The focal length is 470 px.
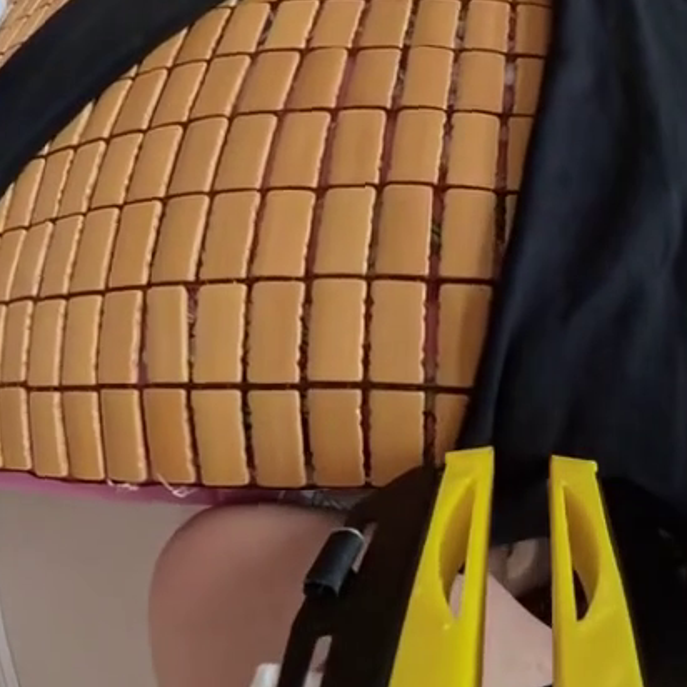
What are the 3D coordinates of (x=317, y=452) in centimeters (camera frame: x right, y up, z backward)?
(-1.1, -4.2, -18.6)

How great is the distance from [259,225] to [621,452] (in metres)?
0.175

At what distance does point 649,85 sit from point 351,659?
250 mm

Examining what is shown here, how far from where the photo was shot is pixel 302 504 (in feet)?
0.636

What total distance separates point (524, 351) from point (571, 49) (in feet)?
0.497

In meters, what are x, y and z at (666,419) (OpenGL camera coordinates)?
(0.123, -0.026, -0.149)

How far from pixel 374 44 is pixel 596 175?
127 millimetres

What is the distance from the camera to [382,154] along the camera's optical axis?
0.201 meters

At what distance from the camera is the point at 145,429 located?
8.13 inches

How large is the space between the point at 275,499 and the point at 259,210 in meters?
0.120

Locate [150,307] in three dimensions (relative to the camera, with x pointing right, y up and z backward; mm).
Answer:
(-85, 18, -208)

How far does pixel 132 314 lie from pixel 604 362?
198 millimetres

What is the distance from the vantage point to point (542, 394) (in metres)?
0.159

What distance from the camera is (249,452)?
0.194 meters

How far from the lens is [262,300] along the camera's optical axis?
196 mm

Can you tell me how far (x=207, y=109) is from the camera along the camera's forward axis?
225 millimetres

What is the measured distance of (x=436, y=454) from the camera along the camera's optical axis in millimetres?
173

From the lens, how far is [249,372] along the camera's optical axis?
19.2cm
